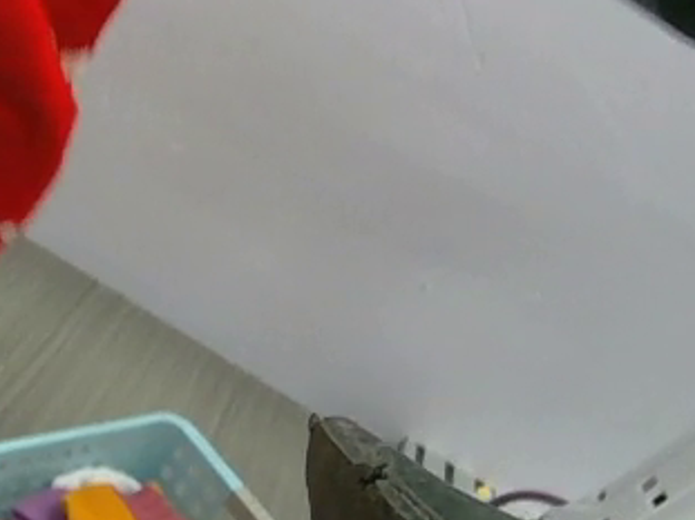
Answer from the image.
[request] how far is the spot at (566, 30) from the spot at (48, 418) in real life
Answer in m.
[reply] 0.460 metres
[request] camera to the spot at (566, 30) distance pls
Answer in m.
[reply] 0.752 metres
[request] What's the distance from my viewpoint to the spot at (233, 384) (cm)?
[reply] 81.1 centimetres
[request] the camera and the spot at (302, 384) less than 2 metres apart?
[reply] Yes
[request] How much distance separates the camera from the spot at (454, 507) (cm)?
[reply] 10.5 centimetres
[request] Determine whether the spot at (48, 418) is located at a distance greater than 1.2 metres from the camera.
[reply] No
